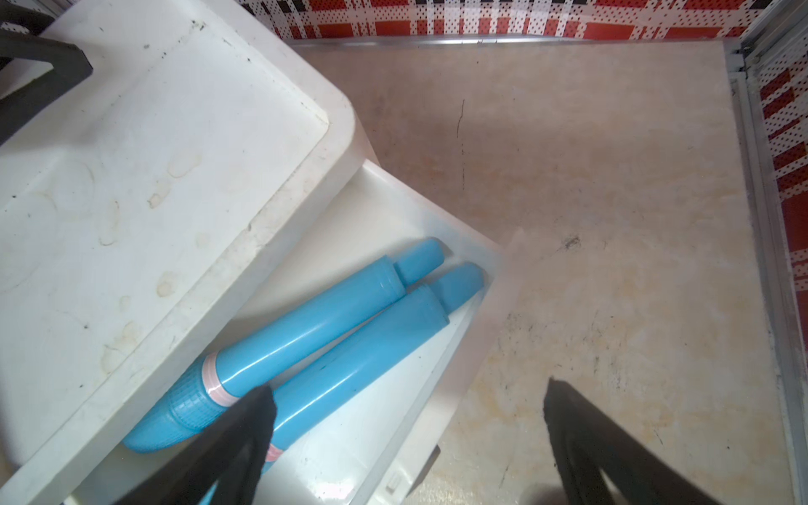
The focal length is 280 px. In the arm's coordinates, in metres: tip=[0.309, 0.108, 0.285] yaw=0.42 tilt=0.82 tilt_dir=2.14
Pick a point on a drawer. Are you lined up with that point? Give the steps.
Drawer: at (459, 349)
Spot straight below the gripper: (424, 390)
Error right in the picture ≈ 0.020 m
Error up in the picture ≈ 0.020 m
Picture right, in the arm's axes = (cos(yaw), sin(yaw)) = (cos(0.42), sin(0.42)) = (0.913, 0.408)
Picture up, in the arm's axes = (-sin(yaw), cos(yaw)) = (-0.408, 0.913)
Move = error right · picture right + error up · picture up = 0.020 · (0.913, 0.408) + 0.020 · (-0.408, 0.913) = (0.010, 0.026) m
Target = tip + move = (0.309, 0.108) + (0.010, 0.026) = (0.319, 0.134) m
Length of the move = √(0.010² + 0.026²) = 0.028 m
Lined up (within 0.02 m)? 0.028 ≥ 0.02, so no
